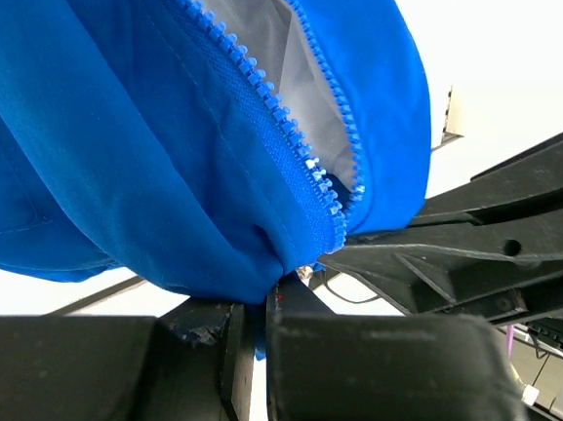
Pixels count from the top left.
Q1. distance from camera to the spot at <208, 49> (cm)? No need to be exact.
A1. 9

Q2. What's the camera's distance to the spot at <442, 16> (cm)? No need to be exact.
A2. 50

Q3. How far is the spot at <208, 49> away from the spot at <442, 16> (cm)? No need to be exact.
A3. 52

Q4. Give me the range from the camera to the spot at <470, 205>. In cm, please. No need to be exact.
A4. 17

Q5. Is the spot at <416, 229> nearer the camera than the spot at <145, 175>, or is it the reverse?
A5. spot at <145, 175>

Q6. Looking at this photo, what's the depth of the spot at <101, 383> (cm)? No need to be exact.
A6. 3

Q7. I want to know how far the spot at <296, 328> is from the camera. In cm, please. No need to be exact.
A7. 3

